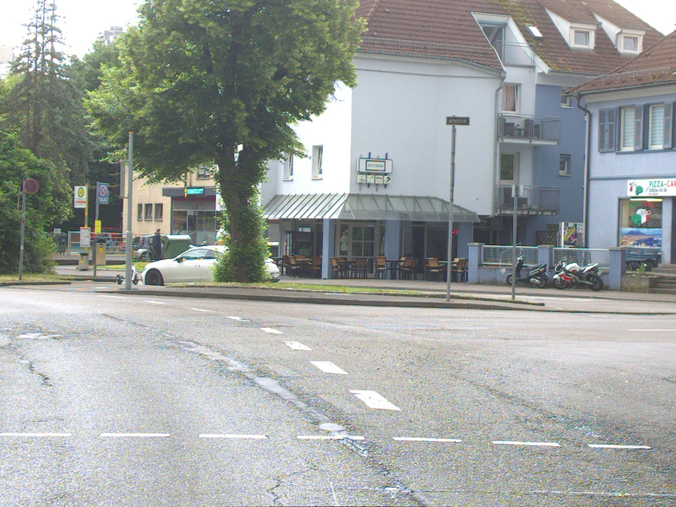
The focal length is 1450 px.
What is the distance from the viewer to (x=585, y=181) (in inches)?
2420

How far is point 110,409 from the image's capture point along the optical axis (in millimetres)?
12008

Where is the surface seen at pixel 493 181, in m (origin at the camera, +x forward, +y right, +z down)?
(58.35, 6.27, -2.88)

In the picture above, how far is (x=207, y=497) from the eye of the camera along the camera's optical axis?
26.7 feet

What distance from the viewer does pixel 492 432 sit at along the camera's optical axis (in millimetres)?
11181

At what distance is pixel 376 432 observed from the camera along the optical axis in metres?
11.0

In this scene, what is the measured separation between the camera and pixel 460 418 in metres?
12.1

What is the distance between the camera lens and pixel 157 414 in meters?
11.7

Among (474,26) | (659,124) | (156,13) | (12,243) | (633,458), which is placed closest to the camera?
(633,458)

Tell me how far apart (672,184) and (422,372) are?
1443 inches

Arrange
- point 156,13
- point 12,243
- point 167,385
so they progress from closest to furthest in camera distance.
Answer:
1. point 167,385
2. point 156,13
3. point 12,243

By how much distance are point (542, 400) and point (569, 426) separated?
1934 millimetres

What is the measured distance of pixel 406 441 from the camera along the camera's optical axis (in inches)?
414

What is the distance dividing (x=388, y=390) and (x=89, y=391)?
285 cm

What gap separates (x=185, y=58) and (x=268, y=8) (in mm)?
2629

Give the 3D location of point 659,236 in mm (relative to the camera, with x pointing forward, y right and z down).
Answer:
(51914, 11501, -614)

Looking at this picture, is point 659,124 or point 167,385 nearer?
point 167,385

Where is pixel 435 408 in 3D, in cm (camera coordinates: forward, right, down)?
(1264, 85, 134)

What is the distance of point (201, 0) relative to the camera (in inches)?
1296

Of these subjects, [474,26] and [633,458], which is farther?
[474,26]

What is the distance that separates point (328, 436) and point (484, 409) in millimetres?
2523

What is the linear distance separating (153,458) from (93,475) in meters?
0.70
